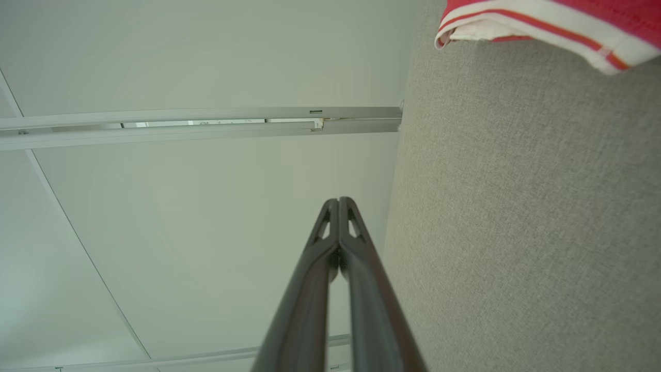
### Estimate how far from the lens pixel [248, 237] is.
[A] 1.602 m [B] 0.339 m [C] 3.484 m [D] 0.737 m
[D] 0.737 m

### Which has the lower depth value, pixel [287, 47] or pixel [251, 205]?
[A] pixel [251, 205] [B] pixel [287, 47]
[B] pixel [287, 47]

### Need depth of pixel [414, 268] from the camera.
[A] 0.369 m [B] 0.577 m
[A] 0.369 m

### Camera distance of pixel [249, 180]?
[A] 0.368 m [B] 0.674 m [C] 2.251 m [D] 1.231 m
[B] 0.674 m

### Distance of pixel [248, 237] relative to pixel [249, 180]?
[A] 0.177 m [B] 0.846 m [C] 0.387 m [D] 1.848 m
[A] 0.177 m

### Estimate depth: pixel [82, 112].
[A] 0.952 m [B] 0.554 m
[B] 0.554 m

